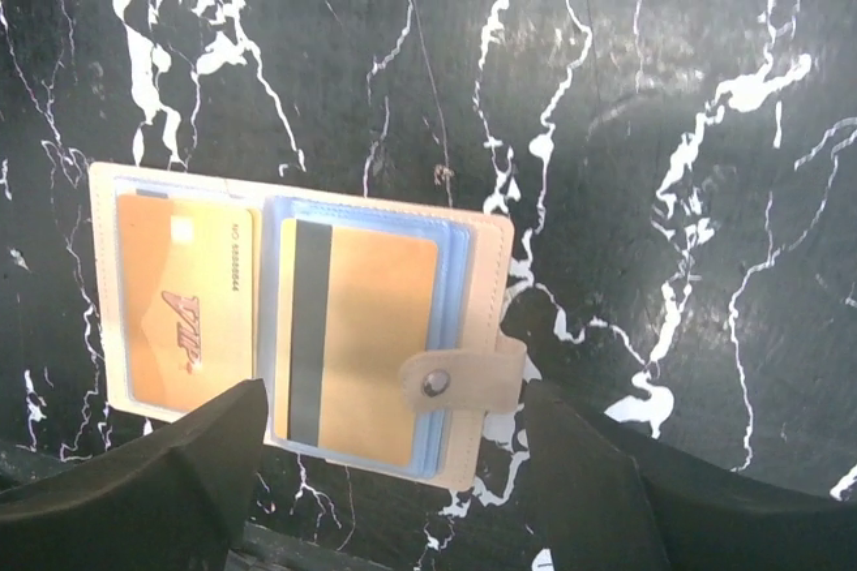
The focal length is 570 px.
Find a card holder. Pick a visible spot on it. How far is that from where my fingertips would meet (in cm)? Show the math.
Where the fingertips would meet: pixel (371, 385), depth ≈ 14.9 cm
Card holder: pixel (317, 292), depth ≈ 19.8 cm
Forward = object depth - fingertip depth = 19.8 - 14.9 = 4.9 cm
Right of the fingertips ≈ -2.1 cm
Down from the fingertips ≈ -2.7 cm
Distance = √(forward² + right² + down²) = √(4.9² + (-2.1)² + (-2.7)²) = 6.0 cm
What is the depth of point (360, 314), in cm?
19.6
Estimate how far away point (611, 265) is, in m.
0.177
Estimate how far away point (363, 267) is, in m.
0.191
